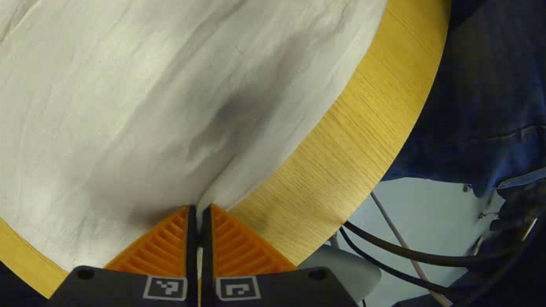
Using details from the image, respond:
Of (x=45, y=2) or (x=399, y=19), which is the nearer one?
(x=45, y=2)

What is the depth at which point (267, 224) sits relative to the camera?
0.540ft

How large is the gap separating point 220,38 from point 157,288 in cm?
15.1

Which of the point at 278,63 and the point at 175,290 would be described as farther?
the point at 278,63

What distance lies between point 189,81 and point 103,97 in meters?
0.056

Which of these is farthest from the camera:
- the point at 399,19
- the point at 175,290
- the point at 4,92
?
the point at 399,19

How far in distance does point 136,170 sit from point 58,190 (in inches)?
2.52

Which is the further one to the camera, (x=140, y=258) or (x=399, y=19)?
(x=399, y=19)

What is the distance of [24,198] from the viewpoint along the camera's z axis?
0.376 ft

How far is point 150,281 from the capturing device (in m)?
0.069

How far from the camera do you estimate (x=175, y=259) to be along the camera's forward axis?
96 millimetres

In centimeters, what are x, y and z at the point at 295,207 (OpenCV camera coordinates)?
(1.7, 4.1, 16.8)

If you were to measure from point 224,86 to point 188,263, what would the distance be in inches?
4.40

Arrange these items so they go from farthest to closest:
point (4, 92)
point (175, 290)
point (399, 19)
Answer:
point (399, 19)
point (4, 92)
point (175, 290)

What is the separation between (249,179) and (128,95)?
96 mm

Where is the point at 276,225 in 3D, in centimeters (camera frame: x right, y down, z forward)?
(0.5, 5.5, 16.6)

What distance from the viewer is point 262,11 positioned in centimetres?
14.2

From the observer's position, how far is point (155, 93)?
13.1cm

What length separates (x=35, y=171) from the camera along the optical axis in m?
0.115

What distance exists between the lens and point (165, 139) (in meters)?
0.138

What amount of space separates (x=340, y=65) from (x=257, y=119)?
75 mm

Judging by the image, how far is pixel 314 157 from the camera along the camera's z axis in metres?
0.166

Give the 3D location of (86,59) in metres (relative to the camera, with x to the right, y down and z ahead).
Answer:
(-0.116, -0.065, 0.115)
